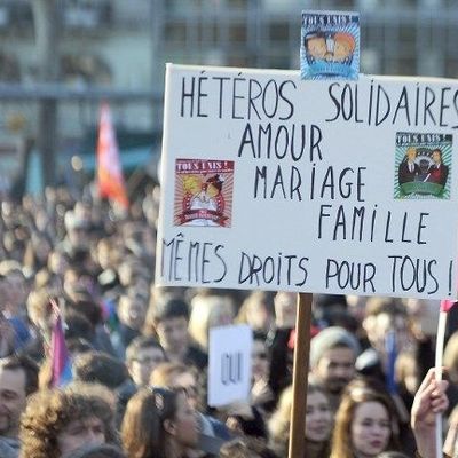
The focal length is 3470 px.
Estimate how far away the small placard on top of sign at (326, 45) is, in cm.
1074.1
